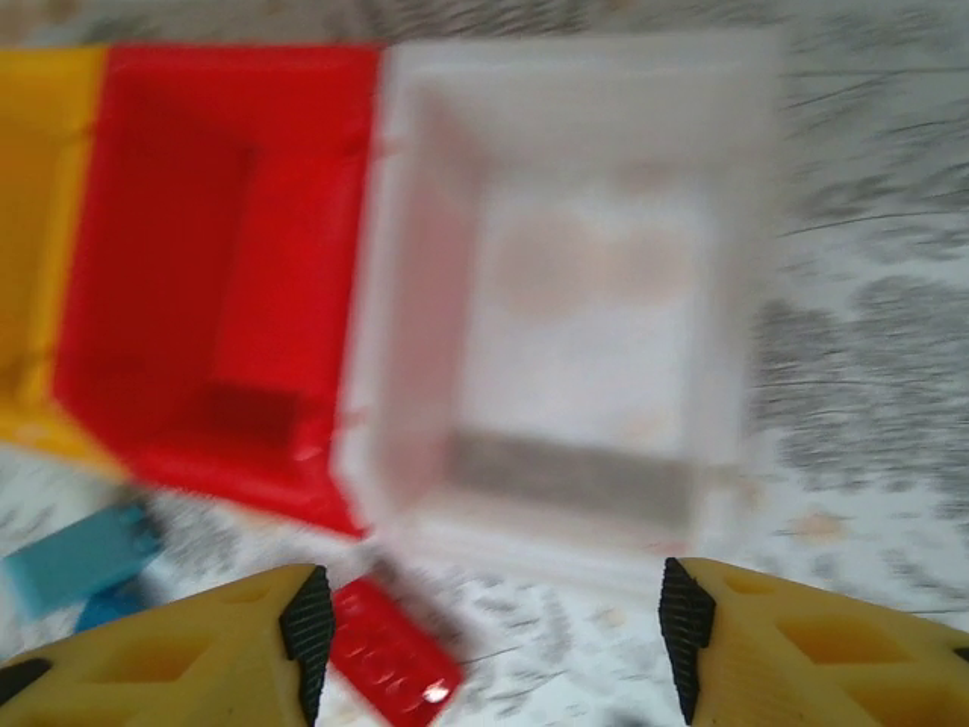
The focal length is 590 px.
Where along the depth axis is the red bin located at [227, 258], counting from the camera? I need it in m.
0.293 m
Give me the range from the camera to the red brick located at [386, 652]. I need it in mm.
245 mm
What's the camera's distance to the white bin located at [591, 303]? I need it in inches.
9.7 in
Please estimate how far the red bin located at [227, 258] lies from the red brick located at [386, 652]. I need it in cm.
19.9 cm
